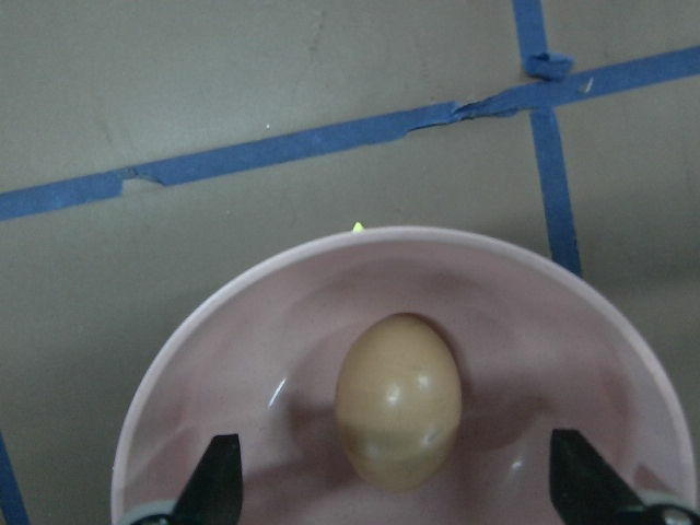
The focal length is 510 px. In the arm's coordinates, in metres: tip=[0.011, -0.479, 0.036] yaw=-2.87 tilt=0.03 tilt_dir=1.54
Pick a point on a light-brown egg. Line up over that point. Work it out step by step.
Light-brown egg: pixel (399, 388)
Where the gripper would land: (391, 440)
Gap right in the image ≈ 0.003 m
Gap up in the image ≈ 0.017 m
Image right, in the arm's axes = (cos(yaw), sin(yaw)) = (cos(-2.87), sin(-2.87)) = (-0.963, -0.268)
Image up, in the arm's axes = (-sin(yaw), cos(yaw)) = (0.268, -0.963)
Move = gap right × image right + gap up × image up = 0.003 × (-0.963, -0.268) + 0.017 × (0.268, -0.963) = (0.002, -0.017) m
New position = tip + move = (0.011, -0.479) + (0.002, -0.017) = (0.013, -0.496) m
Distance to move = √(0.002² + (-0.017)²) = 0.017 m
Lined up to begin with (within 0.02 m)? 0.017 < 0.02, so yes
